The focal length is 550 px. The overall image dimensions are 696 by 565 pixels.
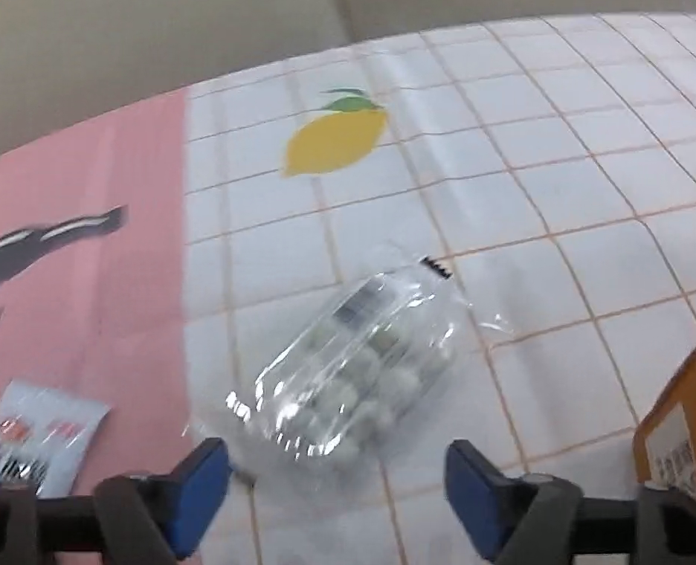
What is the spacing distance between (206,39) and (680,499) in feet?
1.44

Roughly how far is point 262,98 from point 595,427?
26.6 centimetres

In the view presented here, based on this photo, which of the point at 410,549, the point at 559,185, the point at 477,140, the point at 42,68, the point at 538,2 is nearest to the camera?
the point at 410,549

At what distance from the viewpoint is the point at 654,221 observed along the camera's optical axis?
9.19 inches

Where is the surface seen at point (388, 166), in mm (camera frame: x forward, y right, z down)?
(277, 20, -59)

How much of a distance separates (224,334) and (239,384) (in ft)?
0.08

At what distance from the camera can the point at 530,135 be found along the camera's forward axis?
0.916 feet

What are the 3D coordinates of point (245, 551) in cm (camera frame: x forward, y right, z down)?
(17.1, -3.5, 9.1)

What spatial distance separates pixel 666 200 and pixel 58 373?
11.80 inches

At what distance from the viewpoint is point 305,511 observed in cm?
17.8

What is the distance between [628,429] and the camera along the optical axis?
7.01 inches

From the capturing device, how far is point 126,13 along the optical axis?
1.512 feet

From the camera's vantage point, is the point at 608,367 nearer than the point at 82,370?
Yes

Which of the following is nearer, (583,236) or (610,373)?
(610,373)

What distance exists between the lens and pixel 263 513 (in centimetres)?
17.9

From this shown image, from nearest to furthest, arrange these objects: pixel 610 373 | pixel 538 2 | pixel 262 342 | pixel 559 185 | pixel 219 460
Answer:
1. pixel 219 460
2. pixel 610 373
3. pixel 262 342
4. pixel 559 185
5. pixel 538 2

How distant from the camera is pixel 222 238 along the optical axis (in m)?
0.26

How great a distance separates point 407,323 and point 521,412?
0.184ft

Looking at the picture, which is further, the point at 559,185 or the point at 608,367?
the point at 559,185

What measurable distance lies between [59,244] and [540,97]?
0.29m

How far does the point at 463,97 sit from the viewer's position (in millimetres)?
307

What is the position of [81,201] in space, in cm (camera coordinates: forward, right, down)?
(30.0, -15.6, -5.0)

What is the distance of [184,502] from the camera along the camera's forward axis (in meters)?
0.09
